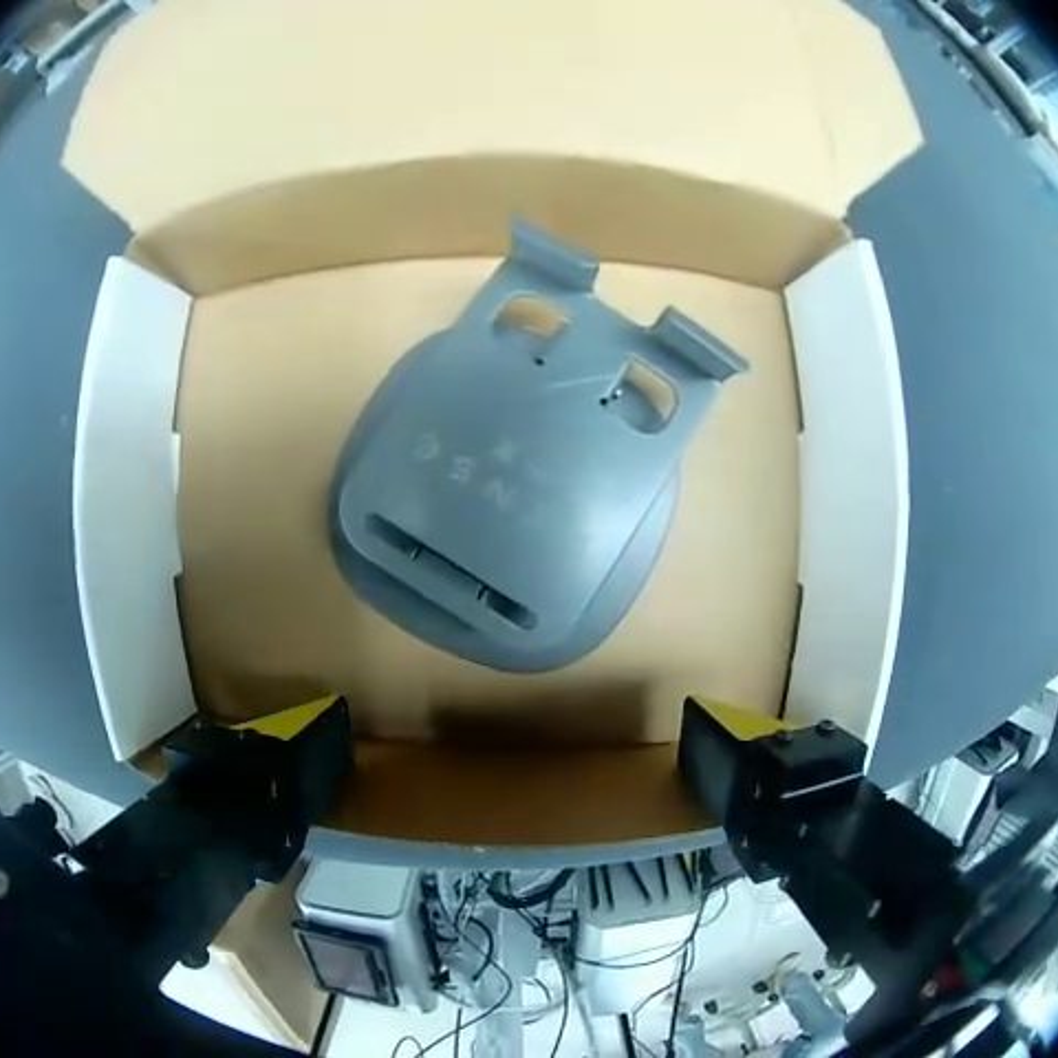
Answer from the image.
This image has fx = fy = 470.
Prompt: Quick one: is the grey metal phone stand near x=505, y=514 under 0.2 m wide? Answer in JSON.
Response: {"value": true}

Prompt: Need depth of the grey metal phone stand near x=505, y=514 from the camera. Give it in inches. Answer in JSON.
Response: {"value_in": 4.2}

